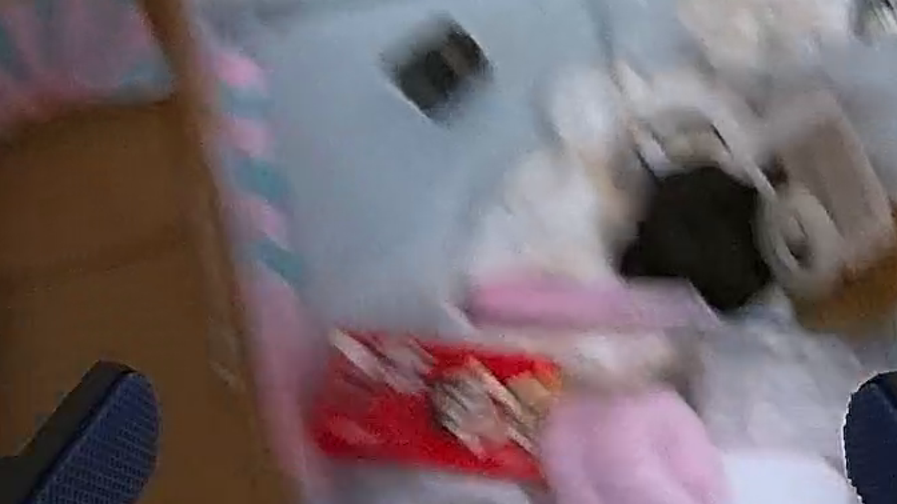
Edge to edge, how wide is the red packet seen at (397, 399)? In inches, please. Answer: 1.9 in
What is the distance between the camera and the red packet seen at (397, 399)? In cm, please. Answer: 30.7 cm
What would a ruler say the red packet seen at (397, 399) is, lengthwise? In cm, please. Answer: 8.7 cm
